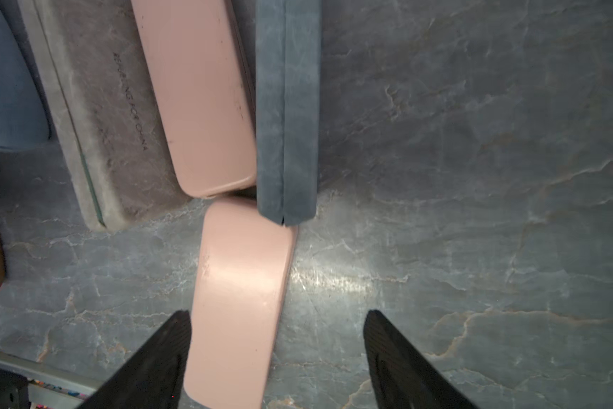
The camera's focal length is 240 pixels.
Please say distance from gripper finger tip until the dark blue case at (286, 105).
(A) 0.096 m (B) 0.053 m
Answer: A
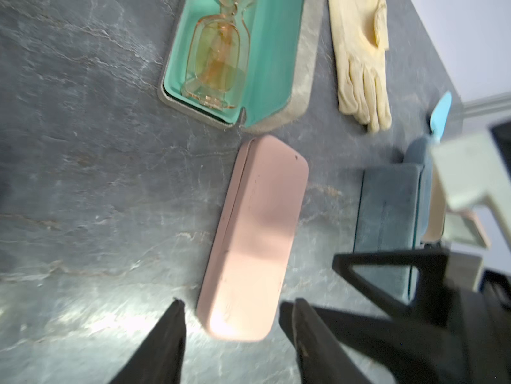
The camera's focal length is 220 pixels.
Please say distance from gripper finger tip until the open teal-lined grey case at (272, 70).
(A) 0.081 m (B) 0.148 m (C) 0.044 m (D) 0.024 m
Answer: B
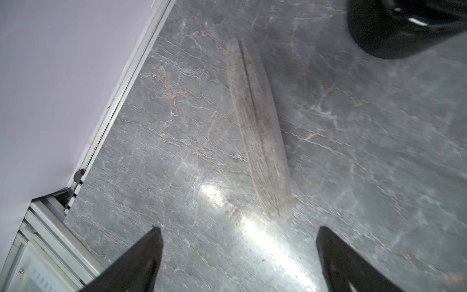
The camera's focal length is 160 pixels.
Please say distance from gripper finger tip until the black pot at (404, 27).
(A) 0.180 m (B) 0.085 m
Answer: A
